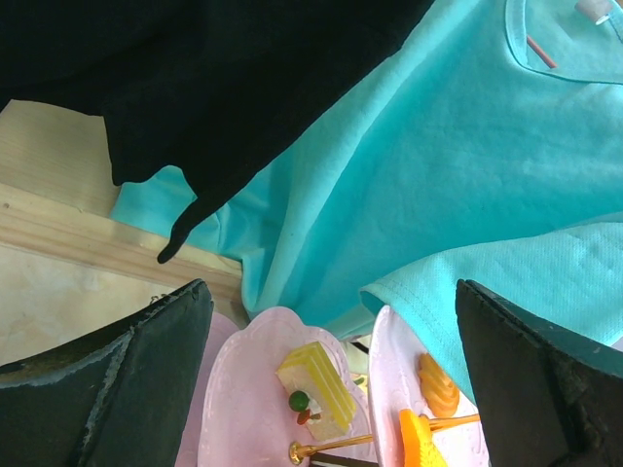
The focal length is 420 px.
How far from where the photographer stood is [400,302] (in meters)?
0.238

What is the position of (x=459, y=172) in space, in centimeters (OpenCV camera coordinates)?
(10.9, -4.5, 30.3)

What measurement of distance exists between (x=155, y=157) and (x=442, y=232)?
218 millimetres

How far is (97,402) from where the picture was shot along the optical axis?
7.9 centimetres

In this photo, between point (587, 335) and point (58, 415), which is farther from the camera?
point (587, 335)

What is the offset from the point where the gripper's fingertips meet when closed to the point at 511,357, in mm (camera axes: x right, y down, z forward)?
(41, 11, -50)

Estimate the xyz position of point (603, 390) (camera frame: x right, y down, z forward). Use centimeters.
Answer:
(4.7, 2.6, 6.5)

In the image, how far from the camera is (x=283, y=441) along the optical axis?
1.006 feet

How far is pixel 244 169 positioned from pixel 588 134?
20.8 centimetres

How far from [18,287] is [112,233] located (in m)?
0.072

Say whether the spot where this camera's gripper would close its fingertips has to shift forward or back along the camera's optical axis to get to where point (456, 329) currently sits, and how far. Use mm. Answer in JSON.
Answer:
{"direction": "forward", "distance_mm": 78}

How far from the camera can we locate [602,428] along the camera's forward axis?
0.214 feet

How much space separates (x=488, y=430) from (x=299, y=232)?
0.931 feet

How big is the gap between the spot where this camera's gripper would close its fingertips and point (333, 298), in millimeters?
245

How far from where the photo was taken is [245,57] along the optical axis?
248 millimetres

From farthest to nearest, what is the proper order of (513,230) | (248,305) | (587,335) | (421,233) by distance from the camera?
(248,305)
(421,233)
(513,230)
(587,335)

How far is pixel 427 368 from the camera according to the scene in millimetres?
265

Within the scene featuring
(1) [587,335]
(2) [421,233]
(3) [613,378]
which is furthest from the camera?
(2) [421,233]

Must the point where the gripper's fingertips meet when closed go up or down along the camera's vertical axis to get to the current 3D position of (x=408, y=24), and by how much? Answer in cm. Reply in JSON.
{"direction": "up", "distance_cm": 11.8}

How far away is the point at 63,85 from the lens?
0.916ft

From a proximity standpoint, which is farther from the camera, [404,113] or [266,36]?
[404,113]

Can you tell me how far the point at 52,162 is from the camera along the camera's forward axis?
0.361 meters

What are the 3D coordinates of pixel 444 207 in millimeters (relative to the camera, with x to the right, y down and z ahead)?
(99, -19, 309)

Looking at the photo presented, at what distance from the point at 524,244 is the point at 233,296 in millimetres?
284

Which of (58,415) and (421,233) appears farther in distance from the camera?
(421,233)

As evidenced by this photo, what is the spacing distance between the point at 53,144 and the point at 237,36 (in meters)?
0.225

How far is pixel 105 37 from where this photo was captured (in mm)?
249
